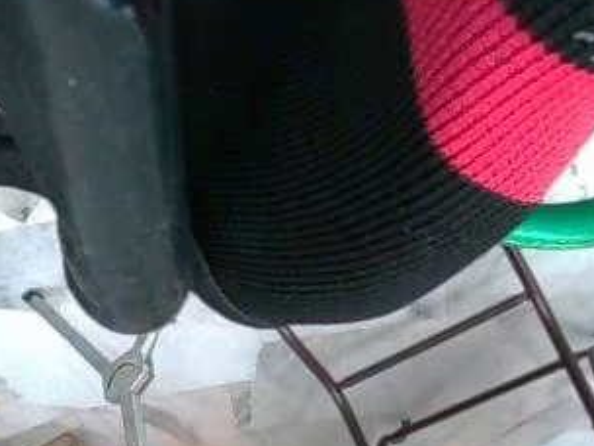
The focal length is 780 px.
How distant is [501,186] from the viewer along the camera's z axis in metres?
0.07

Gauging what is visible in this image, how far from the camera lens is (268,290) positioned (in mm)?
90

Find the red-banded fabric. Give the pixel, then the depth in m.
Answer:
(485,65), 0.072 m

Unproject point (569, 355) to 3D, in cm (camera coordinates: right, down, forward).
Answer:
(43.8, 21.5, 129.5)

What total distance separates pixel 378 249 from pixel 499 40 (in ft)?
0.08

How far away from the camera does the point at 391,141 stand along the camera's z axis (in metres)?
0.08

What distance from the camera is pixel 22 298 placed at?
4.147ft

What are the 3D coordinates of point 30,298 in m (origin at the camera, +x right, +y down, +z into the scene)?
(-0.431, 0.119, 1.224)

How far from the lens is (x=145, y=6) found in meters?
0.08

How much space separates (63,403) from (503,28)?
154.3 centimetres

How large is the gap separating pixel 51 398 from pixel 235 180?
150.2 centimetres

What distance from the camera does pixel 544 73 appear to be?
71 millimetres

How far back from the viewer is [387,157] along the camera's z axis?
3.05 inches

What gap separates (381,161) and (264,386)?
1.52 meters

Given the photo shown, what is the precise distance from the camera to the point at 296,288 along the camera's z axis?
89 millimetres
